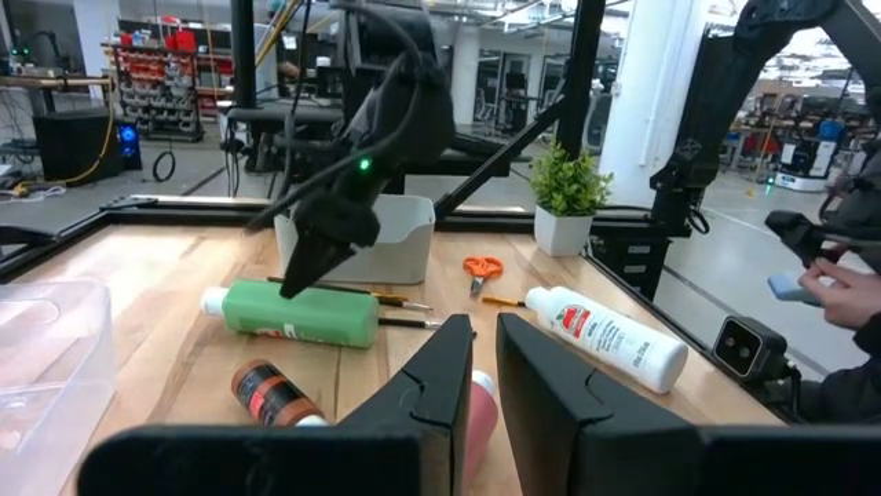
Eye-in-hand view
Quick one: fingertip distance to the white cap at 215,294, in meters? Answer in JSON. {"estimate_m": 0.371}
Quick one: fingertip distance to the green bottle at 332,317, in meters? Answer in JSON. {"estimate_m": 0.295}
